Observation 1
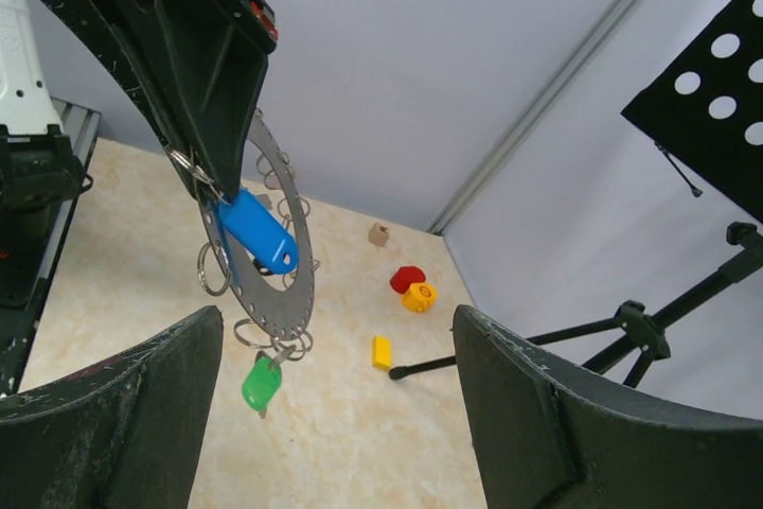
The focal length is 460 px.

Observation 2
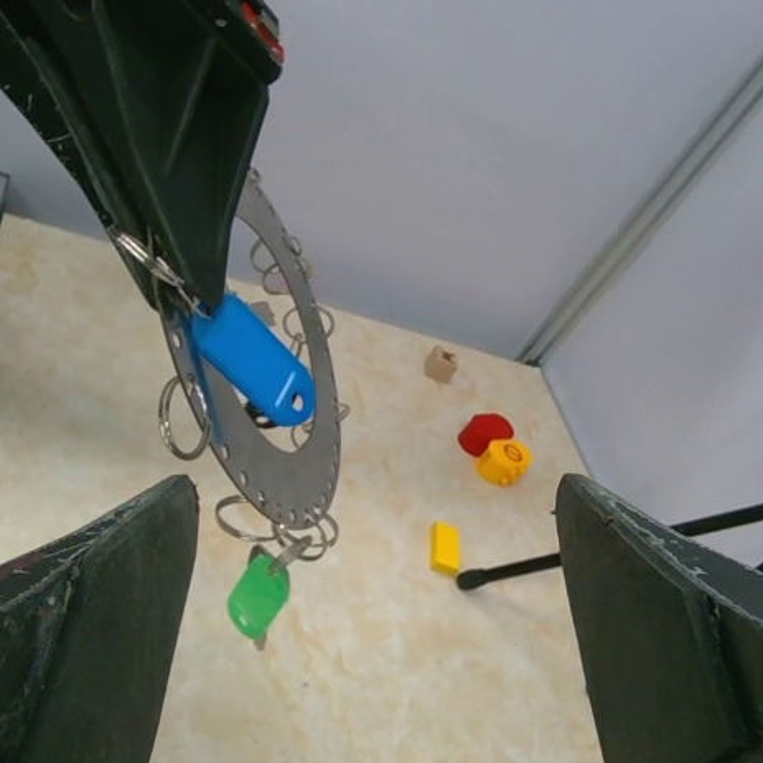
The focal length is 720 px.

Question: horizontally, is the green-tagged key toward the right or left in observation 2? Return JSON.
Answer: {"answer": "left"}

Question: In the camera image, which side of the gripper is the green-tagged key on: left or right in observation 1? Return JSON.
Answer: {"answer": "left"}

